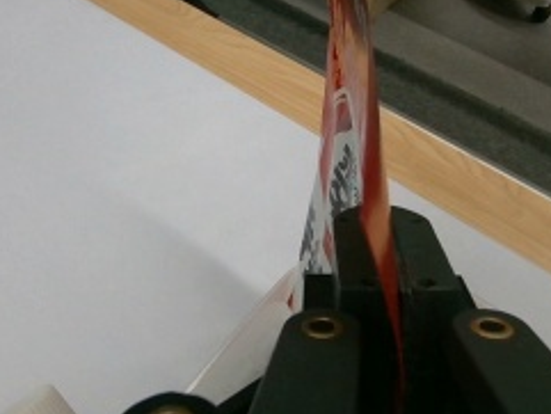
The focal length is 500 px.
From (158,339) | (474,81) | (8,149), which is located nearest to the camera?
(158,339)

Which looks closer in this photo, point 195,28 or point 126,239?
point 126,239

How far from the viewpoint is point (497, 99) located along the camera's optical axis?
54.36 inches

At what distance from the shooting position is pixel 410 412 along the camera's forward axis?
0.250ft

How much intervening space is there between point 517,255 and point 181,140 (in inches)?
11.20

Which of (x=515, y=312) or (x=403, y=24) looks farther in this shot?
(x=403, y=24)

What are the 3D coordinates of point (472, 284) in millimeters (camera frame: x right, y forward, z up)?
(142, 345, -56)

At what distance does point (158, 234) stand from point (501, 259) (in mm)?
255

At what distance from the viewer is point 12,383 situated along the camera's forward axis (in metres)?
0.305

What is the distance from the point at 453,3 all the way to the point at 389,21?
272mm

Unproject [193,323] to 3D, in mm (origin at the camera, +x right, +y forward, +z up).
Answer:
(-52, 328, -75)

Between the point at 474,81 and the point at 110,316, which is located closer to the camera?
the point at 110,316

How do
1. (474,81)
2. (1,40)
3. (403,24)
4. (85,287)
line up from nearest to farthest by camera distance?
(85,287) < (1,40) < (474,81) < (403,24)

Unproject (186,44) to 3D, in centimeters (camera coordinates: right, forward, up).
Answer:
(-9.0, 52.9, 16.8)

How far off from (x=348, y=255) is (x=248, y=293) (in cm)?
25.8

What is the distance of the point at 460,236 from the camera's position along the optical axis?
371 millimetres

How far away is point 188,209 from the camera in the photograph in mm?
381

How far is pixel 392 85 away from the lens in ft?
4.631

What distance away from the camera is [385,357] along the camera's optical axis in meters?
0.078

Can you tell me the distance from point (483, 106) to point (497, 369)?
4.781 feet

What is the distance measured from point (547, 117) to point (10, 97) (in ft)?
4.419

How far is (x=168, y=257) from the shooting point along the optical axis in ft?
1.171

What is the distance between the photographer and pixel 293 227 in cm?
37.3
